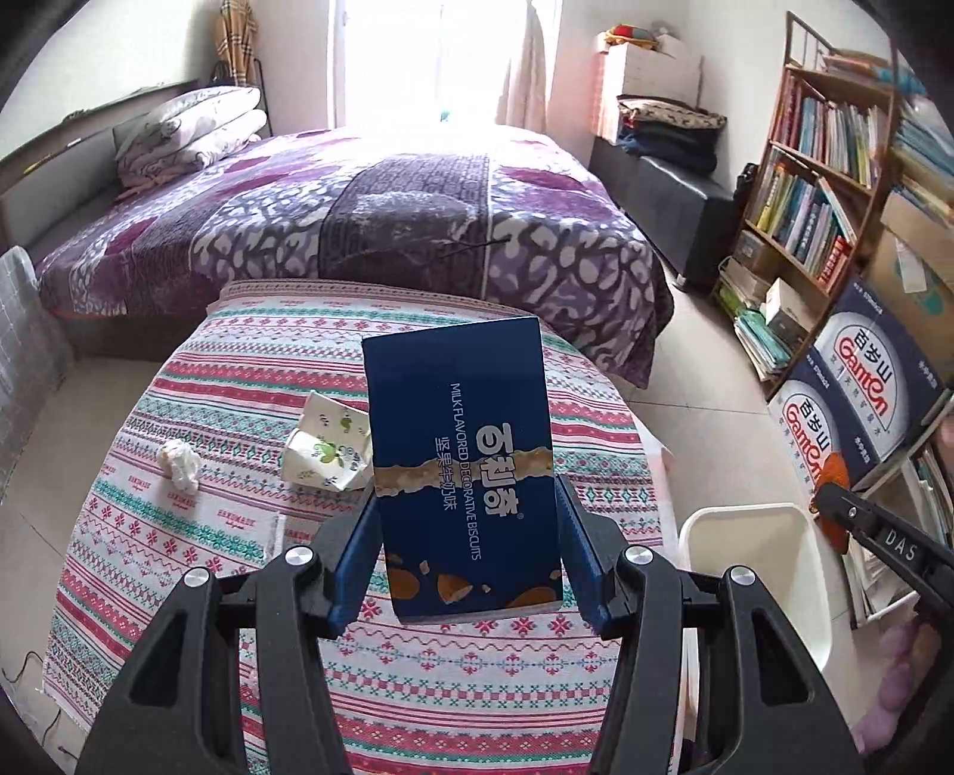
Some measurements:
To back away from the crushed paper cup, should the gripper move toward the right or left side of the image?
Right
If the camera pans right, will the crushed paper cup drift toward the middle of the frame?
No
